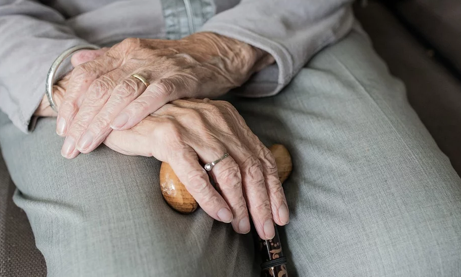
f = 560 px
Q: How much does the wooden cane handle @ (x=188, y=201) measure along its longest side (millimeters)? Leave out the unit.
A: 108
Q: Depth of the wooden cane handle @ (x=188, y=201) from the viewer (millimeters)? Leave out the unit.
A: 454
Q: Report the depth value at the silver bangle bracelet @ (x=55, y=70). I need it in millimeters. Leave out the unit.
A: 513
